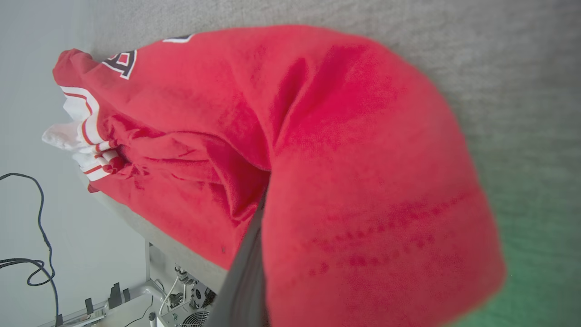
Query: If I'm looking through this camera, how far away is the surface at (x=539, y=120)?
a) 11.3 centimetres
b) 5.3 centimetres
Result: b
